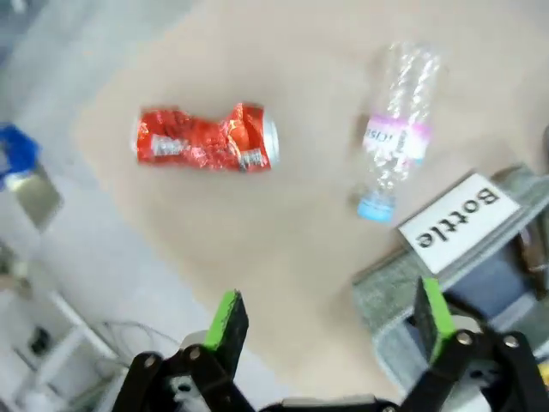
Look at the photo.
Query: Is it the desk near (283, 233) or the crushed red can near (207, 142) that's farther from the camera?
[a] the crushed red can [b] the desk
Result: [b]
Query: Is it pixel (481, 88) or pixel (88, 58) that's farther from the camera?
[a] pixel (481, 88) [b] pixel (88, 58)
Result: [b]
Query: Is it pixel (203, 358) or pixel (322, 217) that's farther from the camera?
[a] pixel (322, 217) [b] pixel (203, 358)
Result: [a]
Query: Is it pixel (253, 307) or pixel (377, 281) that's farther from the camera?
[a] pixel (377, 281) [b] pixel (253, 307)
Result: [b]
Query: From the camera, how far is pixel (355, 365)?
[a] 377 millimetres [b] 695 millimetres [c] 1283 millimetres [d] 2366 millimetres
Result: [a]
